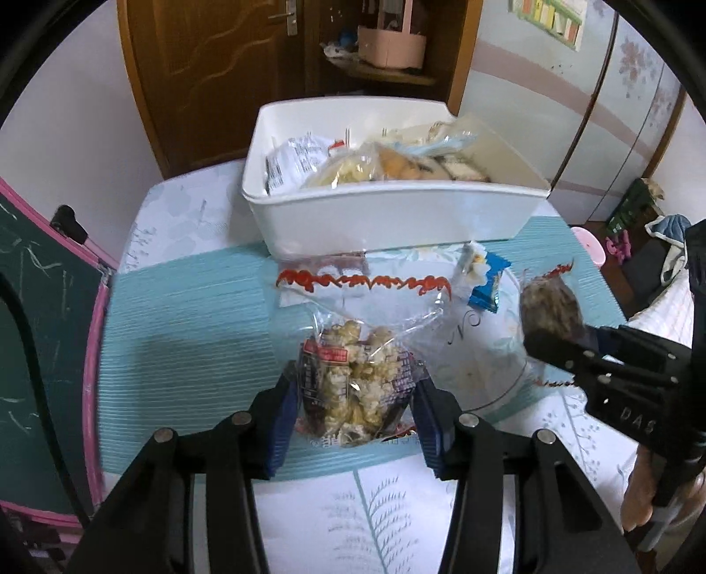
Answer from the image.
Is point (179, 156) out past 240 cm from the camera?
No
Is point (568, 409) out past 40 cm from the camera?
No
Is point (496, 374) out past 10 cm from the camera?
Yes
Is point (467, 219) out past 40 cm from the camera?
No
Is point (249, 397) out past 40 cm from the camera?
No
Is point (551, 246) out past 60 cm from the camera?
No
